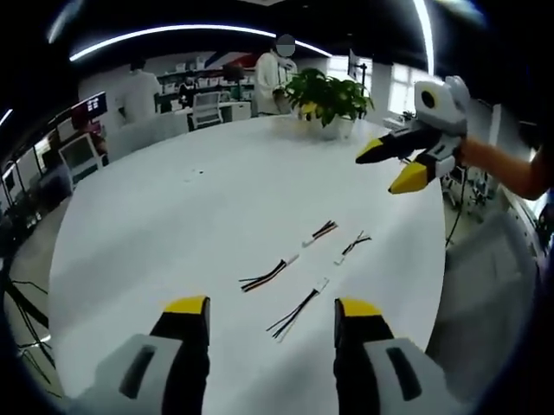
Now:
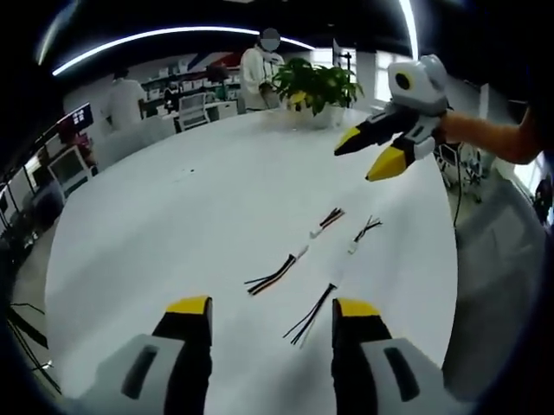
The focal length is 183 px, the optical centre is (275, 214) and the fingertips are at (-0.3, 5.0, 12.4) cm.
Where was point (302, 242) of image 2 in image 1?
[294, 250]
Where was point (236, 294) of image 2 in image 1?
[231, 290]
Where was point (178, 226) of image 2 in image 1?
[184, 224]
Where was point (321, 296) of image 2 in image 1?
[304, 299]
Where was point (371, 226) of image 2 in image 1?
[361, 240]
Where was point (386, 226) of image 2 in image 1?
[375, 241]
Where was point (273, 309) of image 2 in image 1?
[261, 305]
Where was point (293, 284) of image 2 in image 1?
[282, 286]
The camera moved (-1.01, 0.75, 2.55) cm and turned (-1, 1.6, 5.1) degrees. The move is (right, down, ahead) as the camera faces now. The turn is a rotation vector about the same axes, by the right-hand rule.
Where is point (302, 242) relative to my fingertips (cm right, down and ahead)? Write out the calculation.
Same point in image 1: (294, 250)
Lens distortion: small
With the camera's turn undone = (294, 250) rotated by (1, -1.6, -5.1) degrees = (292, 245)
Disparity in x = 292 - 302 = -10 px
Pixels from centre = 292 - 275 = 17 px
Depth = (focal length · move right - pixels from centre · move ahead) / disparity = (183 · (-1.01) - 17 · 2.55) / (-10) = (-184.83 - 43.35) / (-10) = -228.18 / (-10) = 22.8 cm
Right of the camera = (x - centre x) · depth / focal length = (302 - 275) · 22.8 / 183 = 3.4 cm
Down from the camera = (y - centre y) · depth / focal length = (242 - 214) · 22.8 / 183 = 3.5 cm
From the fingertips = (right, down, depth) - fingertips = (3.4, 3.5, 22.8) - (-0.3, 5.0, 12.4) = (3.7, -1.5, 10.4) cm
Between the fingers? no
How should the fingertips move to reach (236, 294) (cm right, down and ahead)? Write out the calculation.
Same point in image 1: (231, 290)
Lens distortion: small
With the camera's turn undone = (231, 290) rotated by (1, -1.6, -5.1) degrees = (233, 291)
Disparity in x = 233 - 236 = -3 px, too small to triangulate
Depth by eye ≈ 18.0 cm
Right of the camera ≈ -4.1 cm
Down from the camera ≈ 8.6 cm
From the fingertips = (right, down, depth) - fingertips = (-4.1, 8.6, 18.0) - (-0.3, 5.0, 12.4) = (-3.8, 3.6, 5.6) cm
Between the fingers? no
